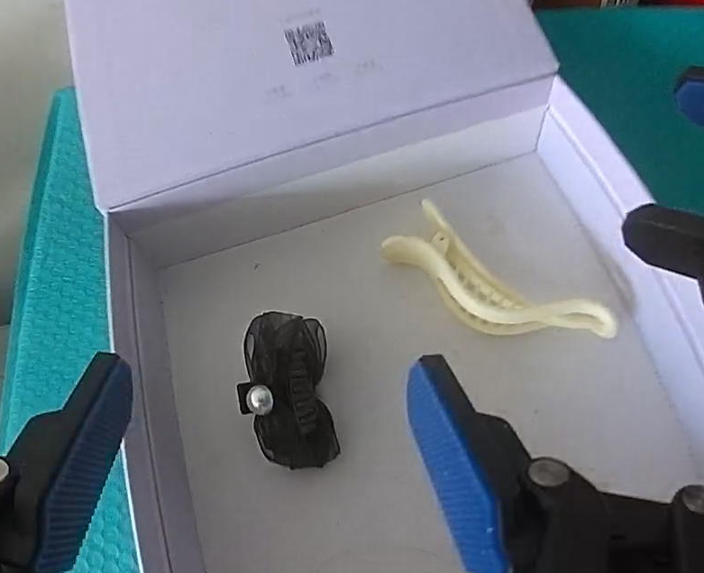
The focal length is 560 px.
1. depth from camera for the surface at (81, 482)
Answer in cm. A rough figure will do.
8
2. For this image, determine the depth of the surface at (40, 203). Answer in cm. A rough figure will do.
30
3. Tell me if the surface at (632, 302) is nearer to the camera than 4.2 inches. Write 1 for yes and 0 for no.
0
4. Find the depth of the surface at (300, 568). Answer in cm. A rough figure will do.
21
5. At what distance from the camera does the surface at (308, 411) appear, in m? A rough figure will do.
0.22
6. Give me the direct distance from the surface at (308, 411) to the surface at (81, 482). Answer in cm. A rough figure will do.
14
